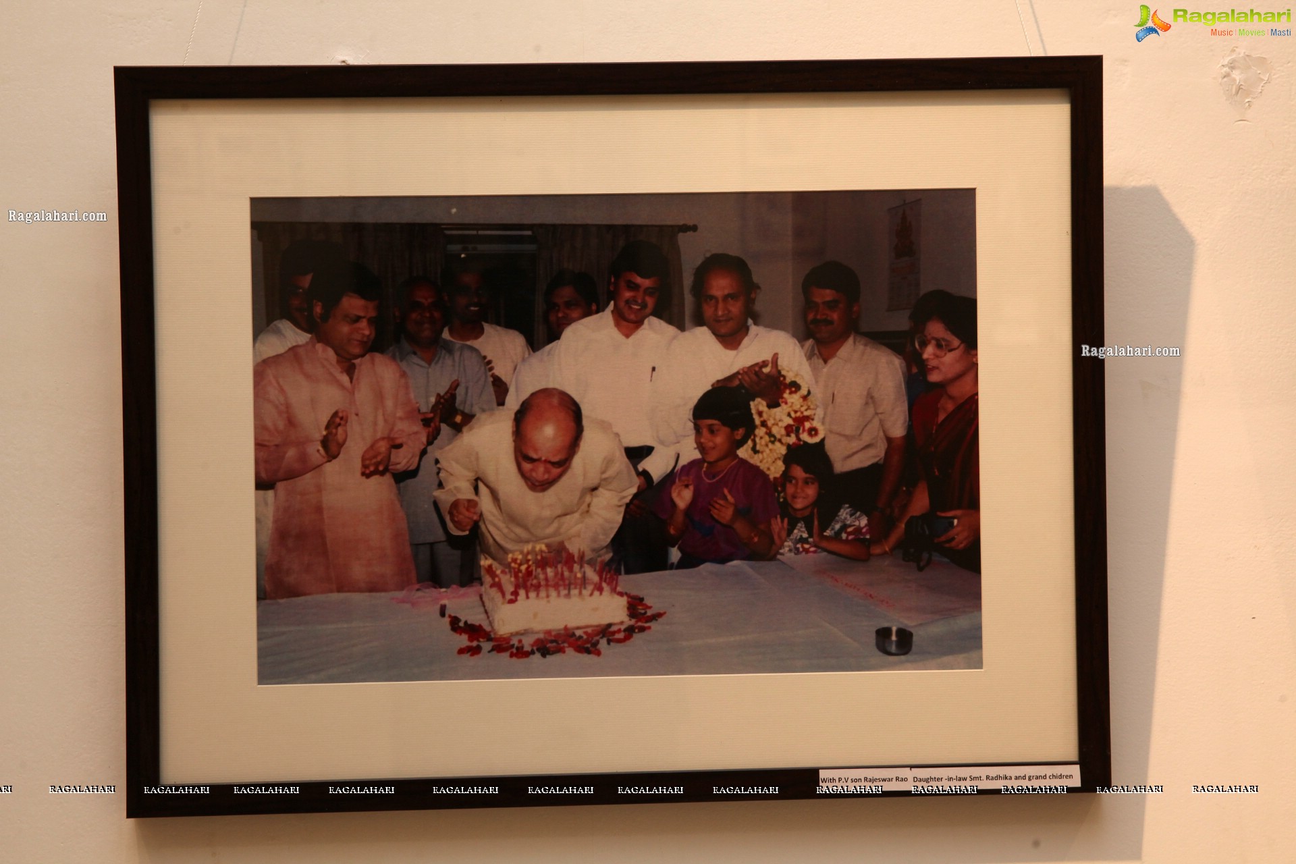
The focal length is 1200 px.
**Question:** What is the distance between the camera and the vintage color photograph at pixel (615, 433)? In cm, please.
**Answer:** 75.6

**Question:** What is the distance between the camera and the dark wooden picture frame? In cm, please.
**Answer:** 74.9

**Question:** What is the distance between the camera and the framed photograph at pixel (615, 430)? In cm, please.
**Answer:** 75.6

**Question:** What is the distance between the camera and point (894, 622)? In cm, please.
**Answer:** 75.9

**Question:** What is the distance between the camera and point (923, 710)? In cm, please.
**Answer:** 75.8

